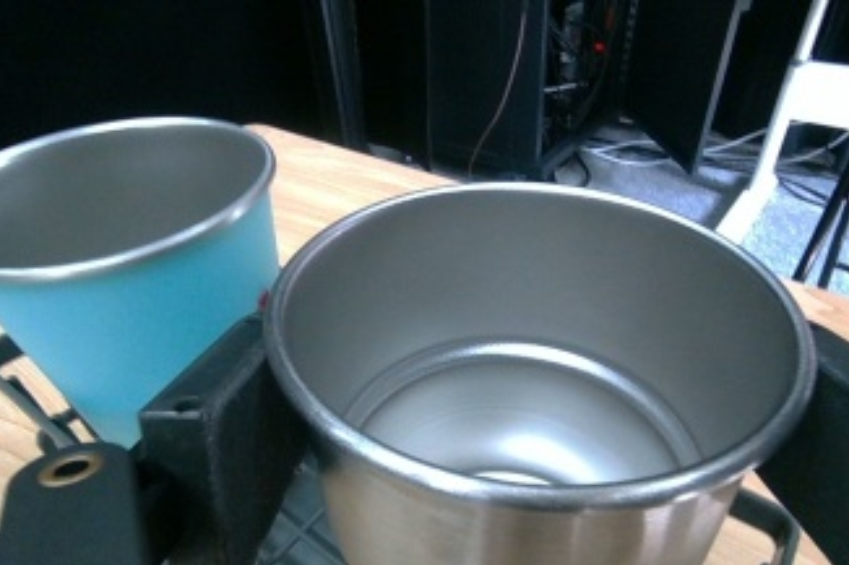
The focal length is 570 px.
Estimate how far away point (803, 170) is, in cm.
179.4
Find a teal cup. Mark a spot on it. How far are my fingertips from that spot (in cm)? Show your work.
Where the fingertips would meet: pixel (507, 345), depth ≈ 11.2 cm
Teal cup: pixel (100, 233), depth ≈ 18.3 cm
Forward = object depth − fingertip depth = 18.3 − 11.2 = 7.1 cm
Right of the fingertips ≈ -12.7 cm
Down from the fingertips ≈ -3.2 cm
Distance = √(forward² + right² + down²) = √(7.1² + (-12.7)² + (-3.2)²) = 14.9 cm
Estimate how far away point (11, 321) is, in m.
0.13
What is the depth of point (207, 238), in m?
0.13
